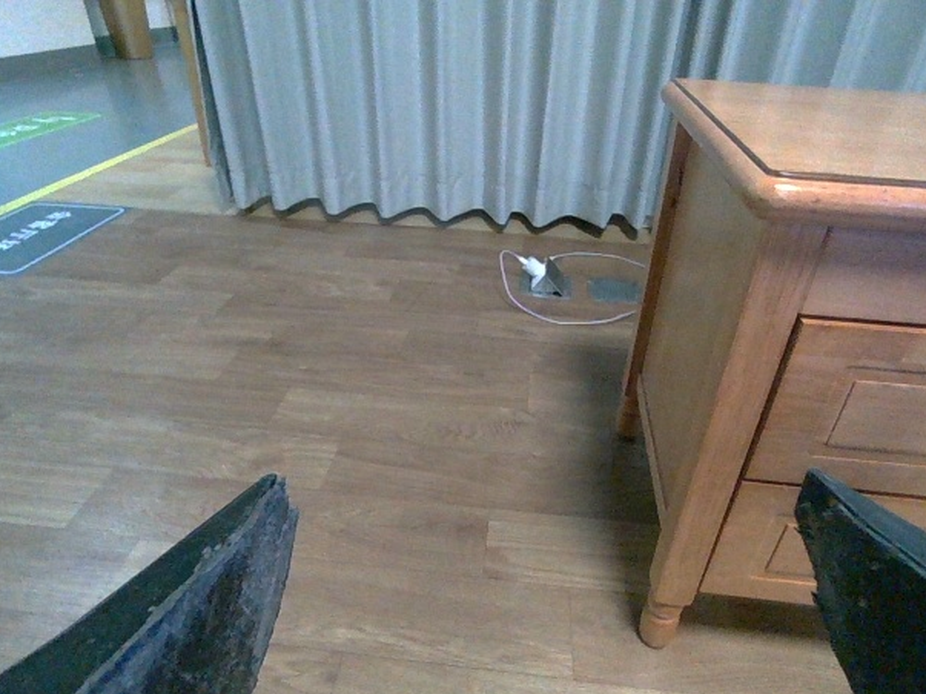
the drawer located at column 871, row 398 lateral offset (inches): right by 11.2
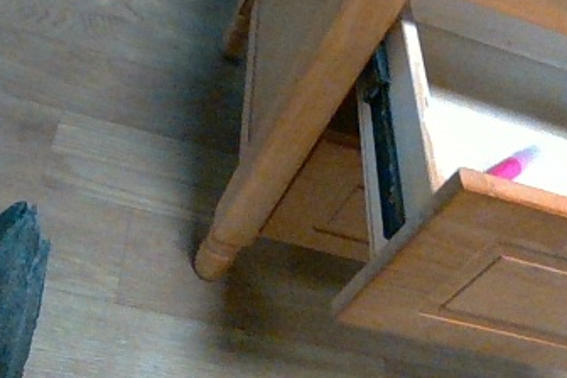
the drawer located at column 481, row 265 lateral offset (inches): right by 4.6
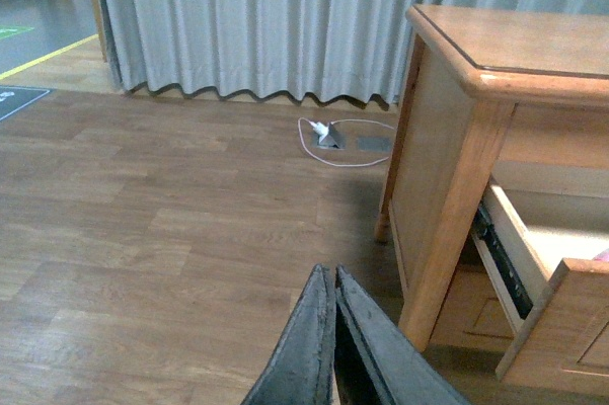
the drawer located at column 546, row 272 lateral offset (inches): right by 8.1
